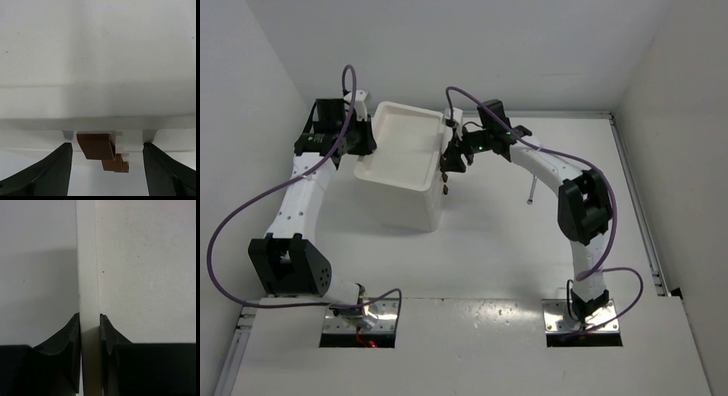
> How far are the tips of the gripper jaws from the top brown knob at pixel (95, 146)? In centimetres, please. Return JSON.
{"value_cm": 1.8}
